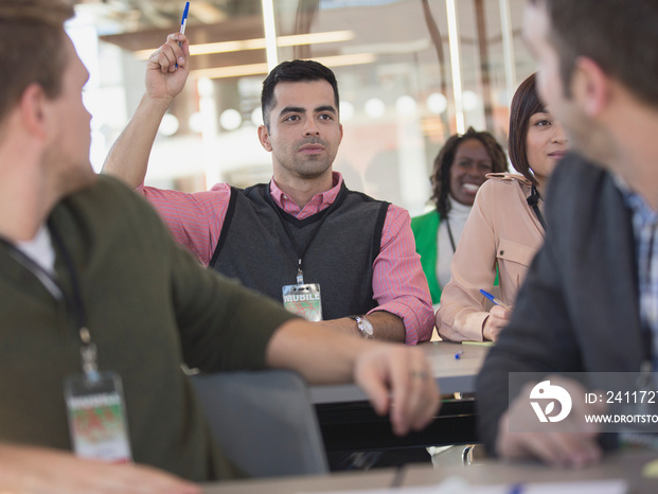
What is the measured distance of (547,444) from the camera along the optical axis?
1026mm

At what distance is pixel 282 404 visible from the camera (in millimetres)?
1376

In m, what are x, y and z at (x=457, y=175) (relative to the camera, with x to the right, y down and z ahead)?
(0.73, -0.41, 4.49)

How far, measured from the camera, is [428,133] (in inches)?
247

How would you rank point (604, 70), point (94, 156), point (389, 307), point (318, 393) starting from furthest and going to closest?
point (94, 156), point (389, 307), point (318, 393), point (604, 70)

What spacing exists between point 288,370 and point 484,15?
215 inches

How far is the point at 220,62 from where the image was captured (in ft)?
20.3

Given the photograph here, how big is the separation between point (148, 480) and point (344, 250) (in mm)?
1899

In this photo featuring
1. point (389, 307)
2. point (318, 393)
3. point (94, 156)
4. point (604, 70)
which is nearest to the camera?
point (604, 70)

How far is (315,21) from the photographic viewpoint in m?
6.15

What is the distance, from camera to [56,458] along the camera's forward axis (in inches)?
39.5

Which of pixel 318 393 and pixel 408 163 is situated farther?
pixel 408 163

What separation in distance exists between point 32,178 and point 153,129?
1.46 metres

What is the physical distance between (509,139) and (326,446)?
4.44ft

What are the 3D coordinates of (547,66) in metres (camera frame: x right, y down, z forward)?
(0.35, -0.29, 1.25)

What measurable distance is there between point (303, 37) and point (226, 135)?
977 millimetres

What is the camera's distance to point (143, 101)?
8.93 feet

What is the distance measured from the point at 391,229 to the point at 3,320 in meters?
1.88

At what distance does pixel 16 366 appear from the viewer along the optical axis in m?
1.17

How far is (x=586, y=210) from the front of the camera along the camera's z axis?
4.23 ft

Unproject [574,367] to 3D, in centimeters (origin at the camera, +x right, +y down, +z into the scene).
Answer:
(42, 21, 135)

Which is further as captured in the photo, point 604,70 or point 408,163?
point 408,163

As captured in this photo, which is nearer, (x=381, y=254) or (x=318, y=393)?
(x=318, y=393)
